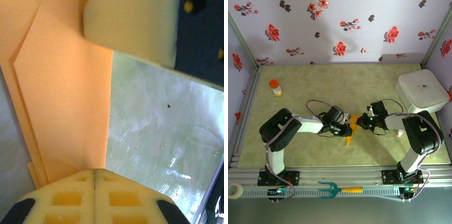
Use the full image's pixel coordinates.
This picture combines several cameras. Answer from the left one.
1. Is the layered paper at (63, 86) sitting left or right of the fingertips?
left
2. How far vertically does the layered paper at (63, 86) sit from the gripper's forward line, in the gripper's own frame, in cm?
4.2cm up
